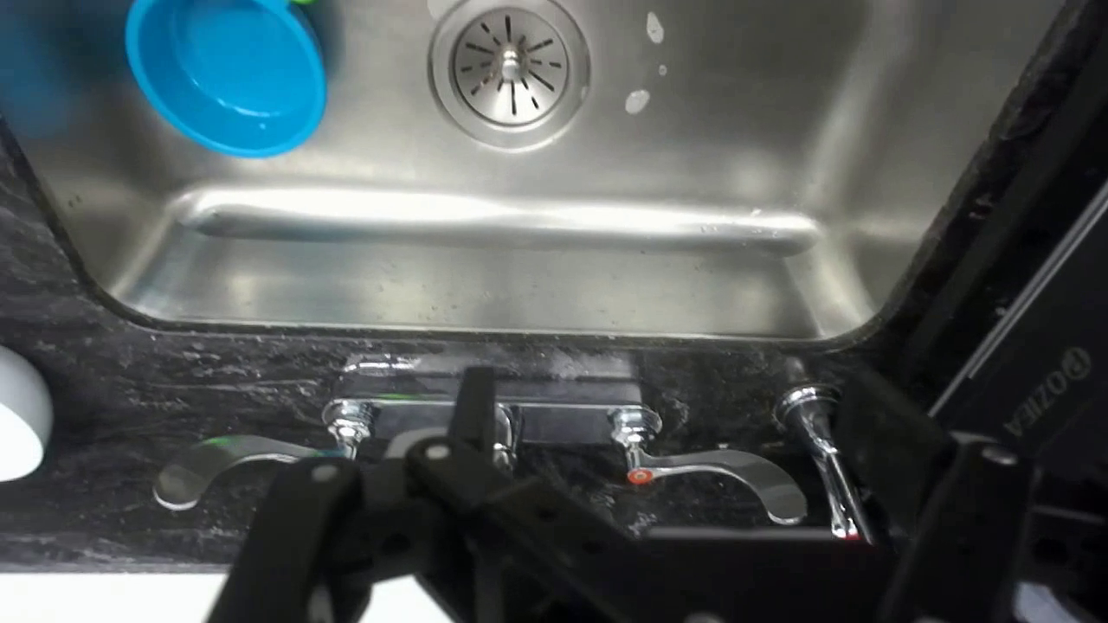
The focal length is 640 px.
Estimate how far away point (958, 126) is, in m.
0.39
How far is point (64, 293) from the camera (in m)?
0.41
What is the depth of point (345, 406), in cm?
47.6
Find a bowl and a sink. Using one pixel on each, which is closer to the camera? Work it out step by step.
Bowl: pixel (228, 77), depth ≈ 45.1 cm
Sink: pixel (537, 182), depth ≈ 51.8 cm
Depths: 45.1 < 51.8
Closer: bowl
